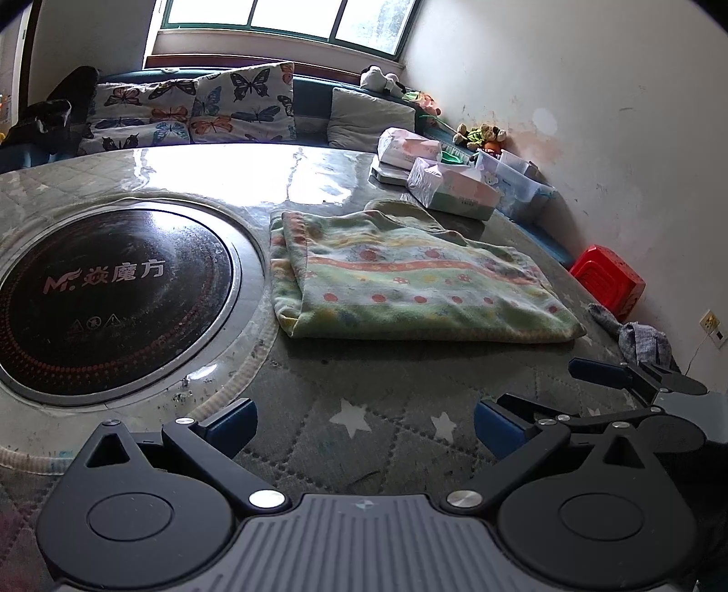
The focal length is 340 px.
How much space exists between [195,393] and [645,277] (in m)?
1.820

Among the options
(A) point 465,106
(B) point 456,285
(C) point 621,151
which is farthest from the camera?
(A) point 465,106

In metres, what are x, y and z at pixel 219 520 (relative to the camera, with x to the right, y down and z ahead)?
(-0.028, 0.039, 0.052)

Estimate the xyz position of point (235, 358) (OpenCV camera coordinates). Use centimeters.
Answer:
(-8.1, 2.4, 19.6)

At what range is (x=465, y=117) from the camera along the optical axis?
202.6cm

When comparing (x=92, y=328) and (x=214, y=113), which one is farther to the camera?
(x=214, y=113)

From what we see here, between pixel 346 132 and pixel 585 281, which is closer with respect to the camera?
pixel 585 281

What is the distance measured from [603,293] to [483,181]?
1090 mm

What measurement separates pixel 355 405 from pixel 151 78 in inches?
79.36

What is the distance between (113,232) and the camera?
24.8 cm

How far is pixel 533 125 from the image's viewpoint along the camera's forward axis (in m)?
1.603

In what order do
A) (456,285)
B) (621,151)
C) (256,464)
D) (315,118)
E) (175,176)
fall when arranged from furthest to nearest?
(315,118)
(621,151)
(175,176)
(456,285)
(256,464)

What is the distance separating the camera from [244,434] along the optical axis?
12.1cm

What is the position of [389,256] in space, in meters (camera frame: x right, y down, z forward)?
(0.020, -0.056, 0.297)

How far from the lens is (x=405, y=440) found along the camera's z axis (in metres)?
0.190

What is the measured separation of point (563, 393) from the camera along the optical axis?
10.23 inches

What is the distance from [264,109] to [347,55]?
1.272 m

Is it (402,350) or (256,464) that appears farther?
(402,350)

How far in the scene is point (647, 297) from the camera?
1228mm

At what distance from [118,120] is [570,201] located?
2.419 metres

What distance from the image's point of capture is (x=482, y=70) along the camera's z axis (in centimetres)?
177.8

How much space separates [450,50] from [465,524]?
2915mm

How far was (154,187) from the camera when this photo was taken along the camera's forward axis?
0.322 metres
